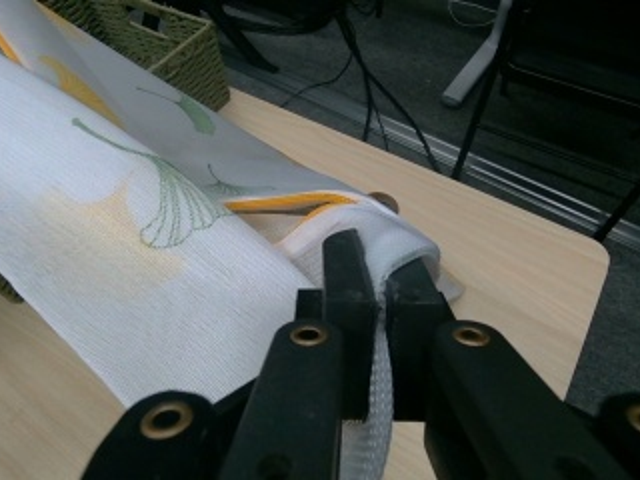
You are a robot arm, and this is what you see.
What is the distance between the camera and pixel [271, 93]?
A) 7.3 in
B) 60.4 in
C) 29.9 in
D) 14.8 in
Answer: B
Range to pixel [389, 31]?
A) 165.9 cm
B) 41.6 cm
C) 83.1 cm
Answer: A
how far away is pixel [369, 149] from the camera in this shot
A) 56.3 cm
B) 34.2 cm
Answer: A
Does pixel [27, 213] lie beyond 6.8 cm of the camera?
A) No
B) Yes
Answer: B
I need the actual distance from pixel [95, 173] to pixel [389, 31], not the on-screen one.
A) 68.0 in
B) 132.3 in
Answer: A
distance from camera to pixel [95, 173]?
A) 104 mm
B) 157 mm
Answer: B
